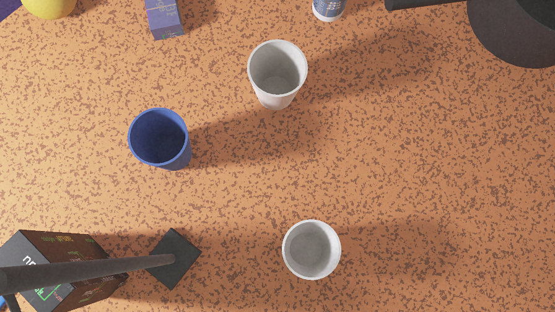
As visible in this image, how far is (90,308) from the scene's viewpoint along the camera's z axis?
2.116ft

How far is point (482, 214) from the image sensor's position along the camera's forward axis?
68.5 centimetres

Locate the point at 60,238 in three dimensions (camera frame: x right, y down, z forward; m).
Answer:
(-0.251, 0.095, 0.552)

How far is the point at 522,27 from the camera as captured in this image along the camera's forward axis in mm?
641

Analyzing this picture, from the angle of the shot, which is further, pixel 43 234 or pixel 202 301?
pixel 202 301

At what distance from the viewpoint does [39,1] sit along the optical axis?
65.9cm

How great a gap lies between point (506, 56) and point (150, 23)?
20.72 inches

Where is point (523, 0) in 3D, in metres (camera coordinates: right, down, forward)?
(0.384, -0.243, 0.745)

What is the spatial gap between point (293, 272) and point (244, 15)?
0.393m

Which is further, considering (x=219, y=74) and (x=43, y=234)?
(x=219, y=74)

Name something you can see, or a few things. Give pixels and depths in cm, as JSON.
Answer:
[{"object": "box", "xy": [59, 251], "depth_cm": 51.3}, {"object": "cup", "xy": [311, 249], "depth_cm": 66.4}]

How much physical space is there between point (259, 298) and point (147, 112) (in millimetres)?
290

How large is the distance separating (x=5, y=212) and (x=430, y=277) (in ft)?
1.963

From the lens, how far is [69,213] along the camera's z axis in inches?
26.29

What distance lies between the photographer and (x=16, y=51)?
2.327 feet

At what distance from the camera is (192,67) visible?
71.3cm

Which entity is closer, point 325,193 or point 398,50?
point 325,193

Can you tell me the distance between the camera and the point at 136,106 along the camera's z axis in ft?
2.293
